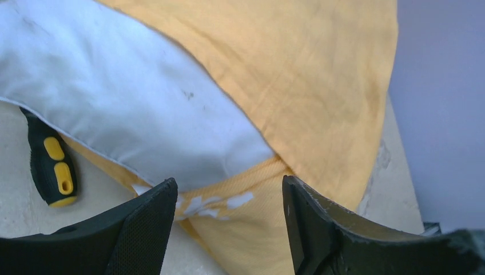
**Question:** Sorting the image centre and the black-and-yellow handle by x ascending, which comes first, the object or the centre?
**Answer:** The object.

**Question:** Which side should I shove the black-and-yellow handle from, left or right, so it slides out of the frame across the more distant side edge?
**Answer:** Left.

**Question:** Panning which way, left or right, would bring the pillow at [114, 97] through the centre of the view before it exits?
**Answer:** Left.

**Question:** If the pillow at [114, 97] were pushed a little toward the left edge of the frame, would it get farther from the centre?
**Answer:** Yes.

